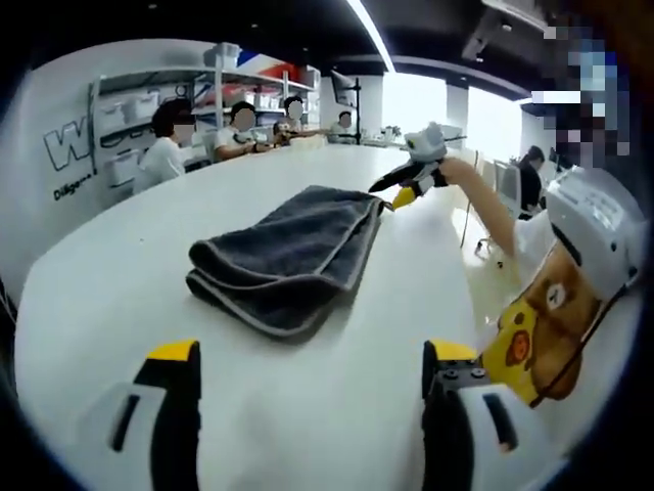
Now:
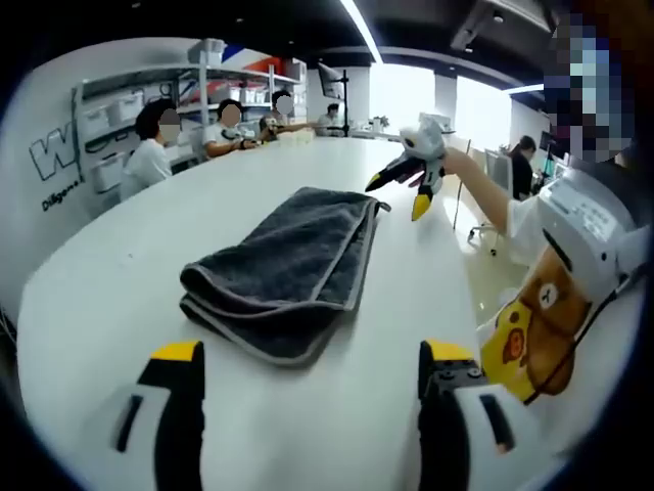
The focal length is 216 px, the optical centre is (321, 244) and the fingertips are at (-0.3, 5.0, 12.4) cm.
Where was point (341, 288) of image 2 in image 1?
[341, 273]
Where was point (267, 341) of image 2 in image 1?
[266, 312]
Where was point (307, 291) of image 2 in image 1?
[309, 272]
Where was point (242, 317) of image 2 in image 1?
[244, 289]
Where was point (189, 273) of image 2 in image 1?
[198, 248]
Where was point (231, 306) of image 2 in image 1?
[234, 278]
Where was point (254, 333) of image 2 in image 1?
[255, 305]
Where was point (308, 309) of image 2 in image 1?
[307, 282]
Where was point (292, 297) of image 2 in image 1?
[294, 275]
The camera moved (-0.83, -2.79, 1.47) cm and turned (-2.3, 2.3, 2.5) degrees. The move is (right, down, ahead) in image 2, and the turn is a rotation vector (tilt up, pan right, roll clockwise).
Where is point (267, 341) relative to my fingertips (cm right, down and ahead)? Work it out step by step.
Match in image 1: (266, 312)
Lens distortion: too large to triangulate
Depth ≈ 17.5 cm
Right of the camera ≈ -4.8 cm
Down from the camera ≈ 8.6 cm
From the fingertips = (right, down, depth) − fingertips = (-4.8, 8.6, 17.5) − (-0.3, 5.0, 12.4) = (-4.5, 3.6, 5.1) cm
Between the fingers? no
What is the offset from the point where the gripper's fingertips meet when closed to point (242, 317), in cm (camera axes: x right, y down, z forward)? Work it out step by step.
Match in image 1: (244, 289)
Lens distortion: too large to triangulate
Depth ≈ 18.2 cm
Right of the camera ≈ -7.3 cm
Down from the camera ≈ 6.8 cm
From the fingertips = (right, down, depth) − fingertips = (-7.3, 6.8, 18.2) − (-0.3, 5.0, 12.4) = (-7.0, 1.8, 5.8) cm
Between the fingers? no
